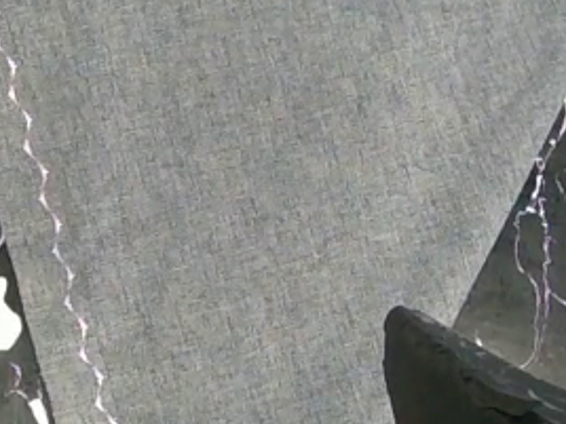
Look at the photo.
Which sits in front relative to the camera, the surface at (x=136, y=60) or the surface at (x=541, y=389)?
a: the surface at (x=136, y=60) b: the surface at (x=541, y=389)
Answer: b
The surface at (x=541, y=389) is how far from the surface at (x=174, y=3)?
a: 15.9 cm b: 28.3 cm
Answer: b
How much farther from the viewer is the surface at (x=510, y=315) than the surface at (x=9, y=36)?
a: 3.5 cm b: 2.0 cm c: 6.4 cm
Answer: c
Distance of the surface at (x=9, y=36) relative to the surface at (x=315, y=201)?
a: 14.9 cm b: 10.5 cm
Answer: a
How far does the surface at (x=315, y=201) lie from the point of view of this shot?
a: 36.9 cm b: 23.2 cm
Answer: a
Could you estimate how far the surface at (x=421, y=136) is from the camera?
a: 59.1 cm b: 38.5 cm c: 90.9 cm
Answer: b
